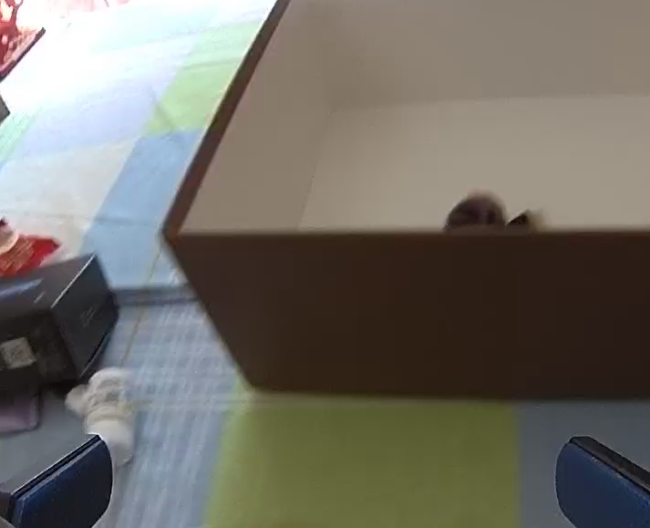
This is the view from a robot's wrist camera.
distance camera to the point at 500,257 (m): 0.241
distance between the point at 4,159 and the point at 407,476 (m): 0.497
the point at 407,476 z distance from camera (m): 0.307
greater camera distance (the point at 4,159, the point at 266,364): point at 4,159
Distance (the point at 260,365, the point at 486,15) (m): 0.271
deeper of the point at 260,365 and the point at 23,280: point at 23,280
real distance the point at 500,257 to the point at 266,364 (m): 0.143
